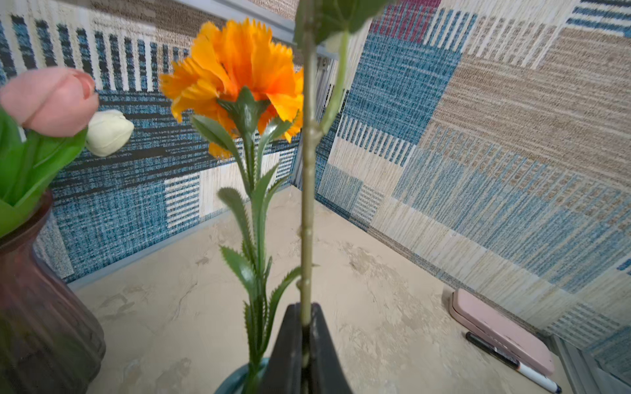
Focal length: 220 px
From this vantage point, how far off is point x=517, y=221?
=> 477 mm
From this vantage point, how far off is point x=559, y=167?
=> 419 mm
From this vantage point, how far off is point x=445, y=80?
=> 480 mm
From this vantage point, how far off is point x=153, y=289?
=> 344 mm
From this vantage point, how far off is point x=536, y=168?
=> 437 mm
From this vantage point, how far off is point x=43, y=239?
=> 296 mm
